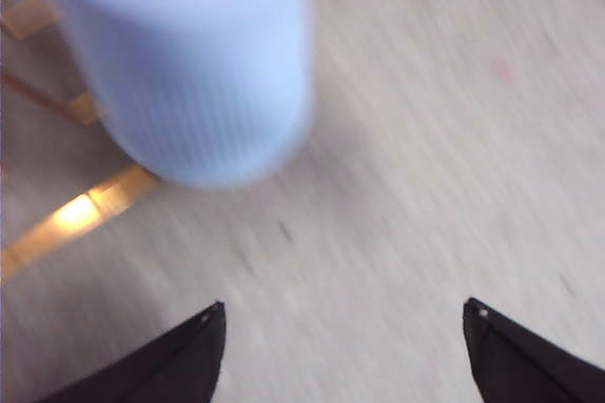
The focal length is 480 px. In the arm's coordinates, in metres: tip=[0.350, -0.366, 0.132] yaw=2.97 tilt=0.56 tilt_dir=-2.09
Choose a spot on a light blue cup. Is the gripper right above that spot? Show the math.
Light blue cup: at (193, 55)
Spot straight below the gripper: (298, 309)
Gap right in the image: about -0.042 m
Gap up in the image: about 0.064 m
Image right, in the arm's axes = (cos(yaw), sin(yaw)) = (cos(2.97), sin(2.97)) = (-0.985, 0.171)
Image up, in the arm's axes = (-sin(yaw), cos(yaw)) = (-0.171, -0.985)
Move = gap right * image right + gap up * image up = -0.042 * (-0.985, 0.171) + 0.064 * (-0.171, -0.985) = (0.030, -0.070) m
Target = tip + move = (0.350, -0.366) + (0.030, -0.070) = (0.380, -0.436) m
Distance to move = sqrt(0.030^2 + (-0.070)^2) = 0.076 m
Lined up (within 0.02 m)? 0.076 >= 0.02, so no
